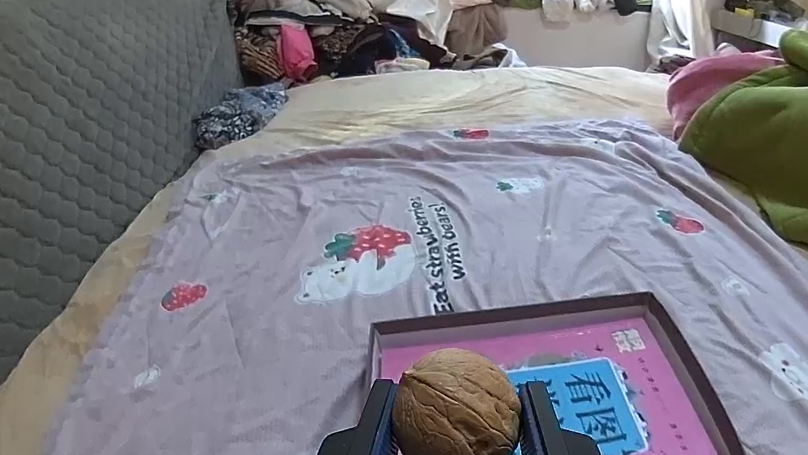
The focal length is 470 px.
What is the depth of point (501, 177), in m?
0.762
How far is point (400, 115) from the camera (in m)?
1.136
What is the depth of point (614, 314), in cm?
48.3
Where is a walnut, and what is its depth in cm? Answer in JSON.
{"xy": [456, 418], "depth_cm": 9.7}
